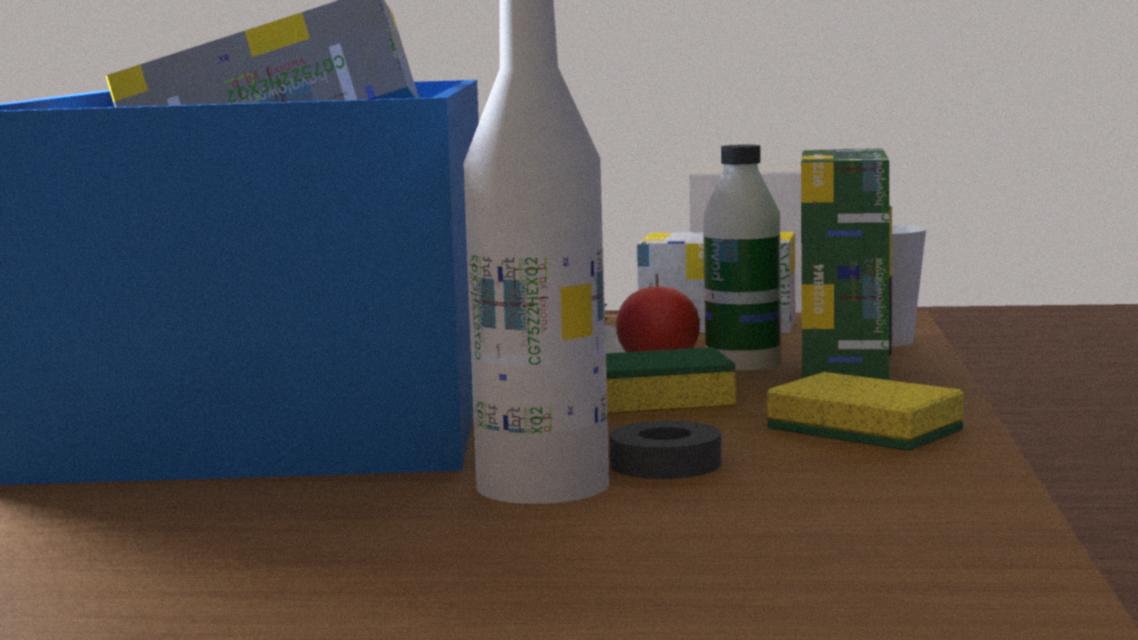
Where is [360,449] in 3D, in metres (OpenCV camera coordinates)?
(-0.124, 0.077, 0.989)

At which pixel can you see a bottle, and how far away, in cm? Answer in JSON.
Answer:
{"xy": [742, 264], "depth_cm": 125.0}

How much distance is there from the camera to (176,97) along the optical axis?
1168 millimetres

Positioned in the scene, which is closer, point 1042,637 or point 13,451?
point 1042,637

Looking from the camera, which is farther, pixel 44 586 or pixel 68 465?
pixel 68 465

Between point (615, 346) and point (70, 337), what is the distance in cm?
51.6

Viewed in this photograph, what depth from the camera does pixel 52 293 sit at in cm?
97.1

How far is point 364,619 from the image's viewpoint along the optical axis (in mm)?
744

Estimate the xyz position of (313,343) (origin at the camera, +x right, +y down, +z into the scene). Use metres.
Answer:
(-0.150, 0.014, 0.978)

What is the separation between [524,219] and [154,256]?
0.230m

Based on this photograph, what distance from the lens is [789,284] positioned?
1.400 m

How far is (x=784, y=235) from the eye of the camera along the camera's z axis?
1.444 metres

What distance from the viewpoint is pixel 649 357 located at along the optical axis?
116.4 cm

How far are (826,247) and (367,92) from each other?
335 millimetres

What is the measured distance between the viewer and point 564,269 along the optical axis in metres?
0.901

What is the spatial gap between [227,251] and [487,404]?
18.2cm

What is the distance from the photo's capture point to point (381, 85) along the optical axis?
1.161 m

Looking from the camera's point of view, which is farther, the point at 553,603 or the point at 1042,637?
the point at 553,603
